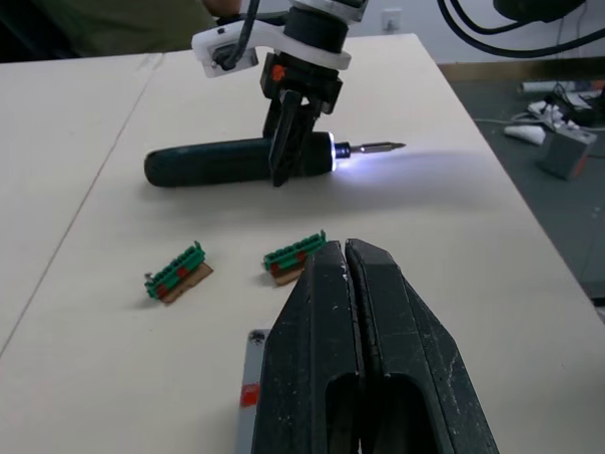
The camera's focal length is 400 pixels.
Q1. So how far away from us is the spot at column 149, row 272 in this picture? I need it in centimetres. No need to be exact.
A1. around 30 centimetres

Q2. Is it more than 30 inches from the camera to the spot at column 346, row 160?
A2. nope

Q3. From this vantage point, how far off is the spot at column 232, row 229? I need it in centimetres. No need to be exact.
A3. around 32 centimetres

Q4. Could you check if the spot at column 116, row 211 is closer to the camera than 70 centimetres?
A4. yep

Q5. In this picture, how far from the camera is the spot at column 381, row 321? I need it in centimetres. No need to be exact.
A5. around 6 centimetres

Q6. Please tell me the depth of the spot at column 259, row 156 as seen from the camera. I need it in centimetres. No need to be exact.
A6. around 34 centimetres

